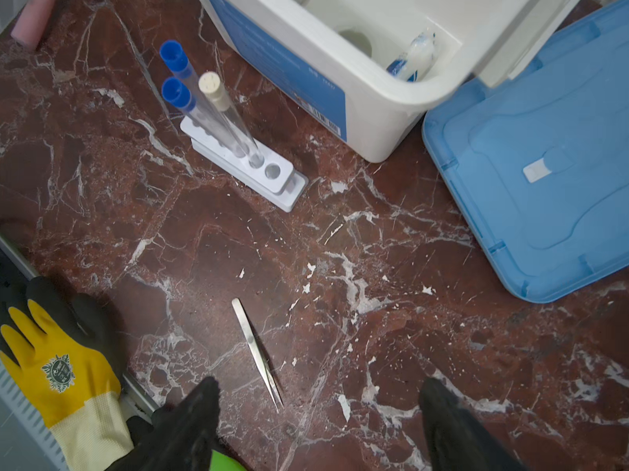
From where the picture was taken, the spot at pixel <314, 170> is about 0.34 meters away.
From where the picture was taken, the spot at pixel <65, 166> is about 0.37 meters away.
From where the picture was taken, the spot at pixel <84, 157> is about 0.37 meters away.
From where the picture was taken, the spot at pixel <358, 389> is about 0.30 meters away.
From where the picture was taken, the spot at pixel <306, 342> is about 0.32 meters away.
